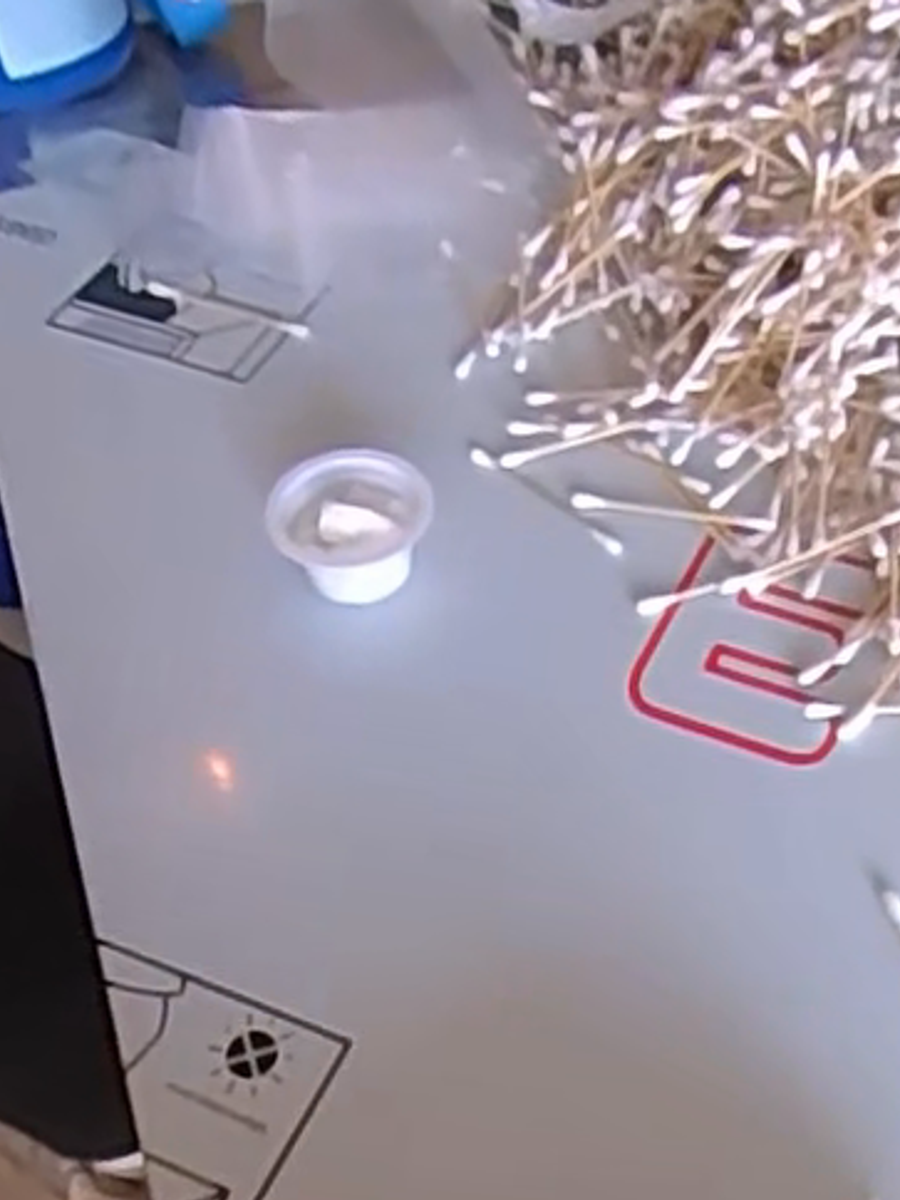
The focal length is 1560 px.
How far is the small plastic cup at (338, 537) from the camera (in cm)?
53.3
